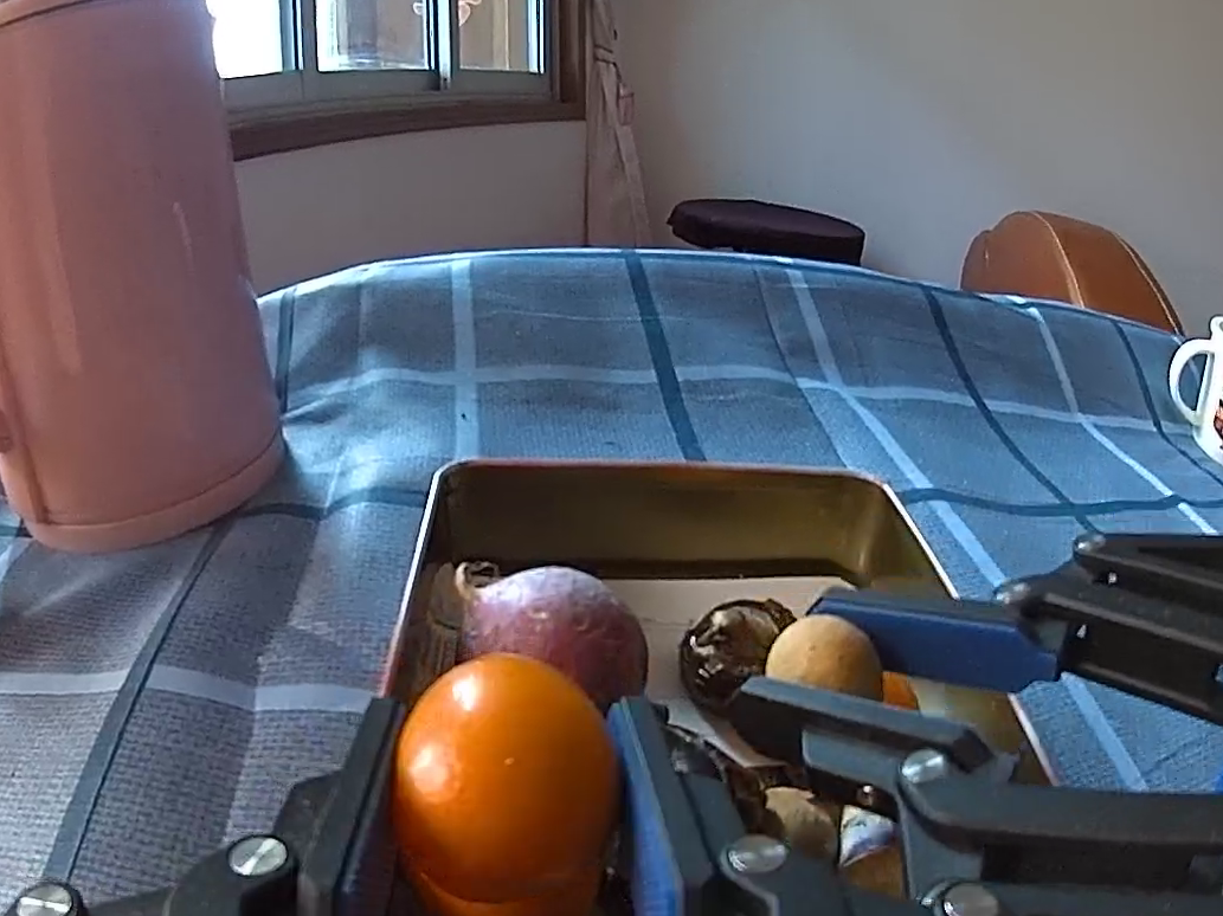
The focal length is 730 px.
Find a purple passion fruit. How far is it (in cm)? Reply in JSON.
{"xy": [553, 629], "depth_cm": 16.0}
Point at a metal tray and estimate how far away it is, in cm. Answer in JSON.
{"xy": [671, 490], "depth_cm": 22.9}
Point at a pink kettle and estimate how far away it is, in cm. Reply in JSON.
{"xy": [79, 259], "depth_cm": 22.2}
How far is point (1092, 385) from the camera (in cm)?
39.0
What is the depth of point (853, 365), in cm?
38.0
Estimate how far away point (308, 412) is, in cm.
36.1
